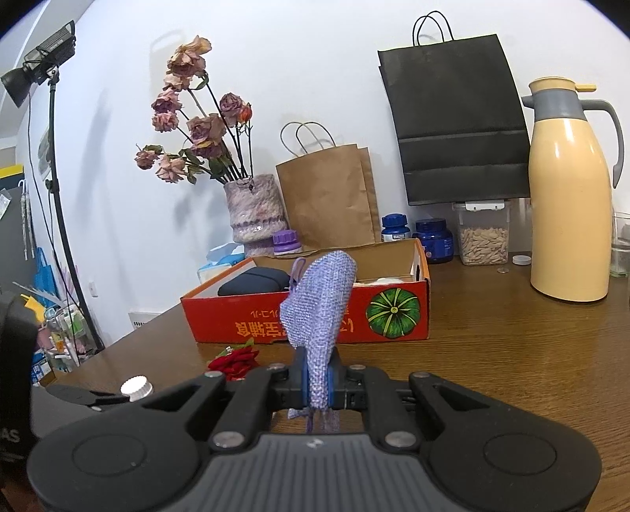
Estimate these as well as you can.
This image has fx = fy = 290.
Prompt: what is distance of the point at (x=209, y=316) to the camera
Give it in cm.
Response: 37.5 cm

Prompt: The point at (x=352, y=242) further away than the point at (x=139, y=140)? (Y/N)
Response: N

Prompt: Work out how far the point at (x=238, y=448) is from the camera's viewpoint. Give it in cm.
Response: 5.2 cm

Prompt: Which is closest to the camera between the point at (x=231, y=364) and the point at (x=541, y=304)?
Response: The point at (x=231, y=364)

Prompt: Compute the depth of the point at (x=548, y=392) in camera coordinates. Give it in cm.
Response: 17.5 cm

Prompt: How distant is the point at (x=548, y=392) from the point at (x=209, y=316) (cm)?
Response: 39.5 cm

Prompt: Quick check: how far is the point at (x=231, y=364) from the point at (x=541, y=304) (cm)?
Response: 39.0 cm

